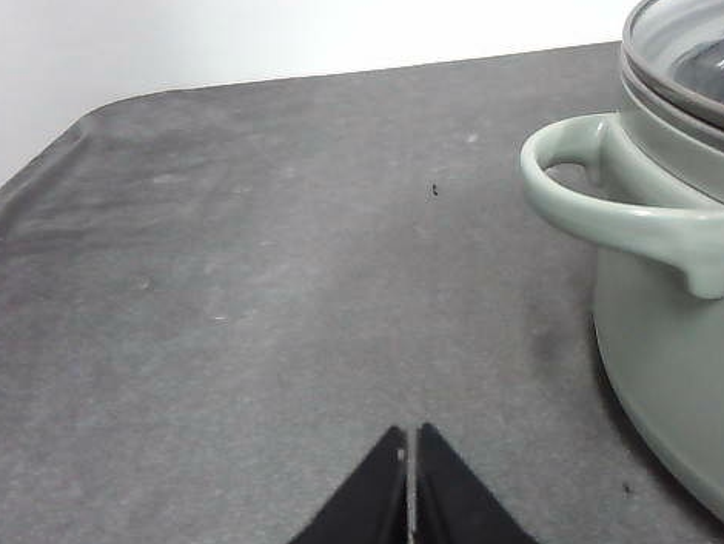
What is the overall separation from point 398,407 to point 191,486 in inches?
3.54

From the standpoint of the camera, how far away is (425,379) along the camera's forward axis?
319mm

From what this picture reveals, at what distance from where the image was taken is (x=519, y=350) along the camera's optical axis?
324mm

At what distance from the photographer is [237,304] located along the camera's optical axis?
39.7 cm

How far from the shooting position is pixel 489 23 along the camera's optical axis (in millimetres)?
686

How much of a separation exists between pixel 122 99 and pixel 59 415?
49.9 centimetres

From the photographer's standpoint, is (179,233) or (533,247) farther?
(179,233)

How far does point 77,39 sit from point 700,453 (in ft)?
2.337

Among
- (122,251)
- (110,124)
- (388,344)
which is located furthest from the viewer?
(110,124)

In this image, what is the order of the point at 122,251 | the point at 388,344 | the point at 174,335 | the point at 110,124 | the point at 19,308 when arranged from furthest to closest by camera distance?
1. the point at 110,124
2. the point at 122,251
3. the point at 19,308
4. the point at 174,335
5. the point at 388,344

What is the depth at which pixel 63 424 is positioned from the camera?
335 millimetres

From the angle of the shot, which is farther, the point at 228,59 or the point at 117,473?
the point at 228,59

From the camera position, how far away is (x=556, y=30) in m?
0.685

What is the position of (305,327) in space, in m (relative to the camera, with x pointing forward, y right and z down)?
(0.368, -0.029, 0.029)

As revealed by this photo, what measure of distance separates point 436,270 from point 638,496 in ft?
0.587

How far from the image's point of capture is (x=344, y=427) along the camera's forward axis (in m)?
0.302

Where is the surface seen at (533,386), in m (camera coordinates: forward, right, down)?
(0.302, 0.075, 0.050)

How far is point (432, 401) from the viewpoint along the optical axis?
1.005 feet

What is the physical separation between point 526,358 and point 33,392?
0.240 meters

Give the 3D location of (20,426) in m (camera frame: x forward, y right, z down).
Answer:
(0.339, -0.157, 0.071)

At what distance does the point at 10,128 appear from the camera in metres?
0.786

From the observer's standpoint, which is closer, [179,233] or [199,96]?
[179,233]

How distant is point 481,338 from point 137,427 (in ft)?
0.535
